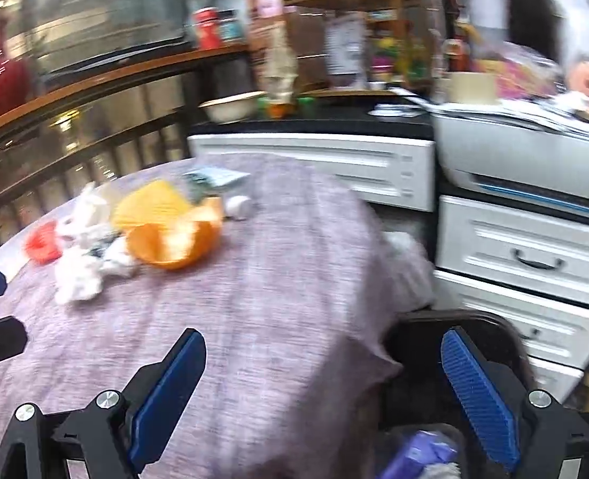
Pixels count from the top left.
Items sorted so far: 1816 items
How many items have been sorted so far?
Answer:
So far, 1816 items have been sorted.
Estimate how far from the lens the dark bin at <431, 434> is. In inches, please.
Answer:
about 19.7 in
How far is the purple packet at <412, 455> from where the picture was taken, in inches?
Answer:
about 18.5 in
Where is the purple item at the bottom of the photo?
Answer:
It is inside the black container beside the cloth-covered table.
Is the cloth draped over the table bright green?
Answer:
No, the cloth draped over the table is a greyish purple.
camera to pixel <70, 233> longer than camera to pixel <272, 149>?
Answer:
nope
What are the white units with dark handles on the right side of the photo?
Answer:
White drawers
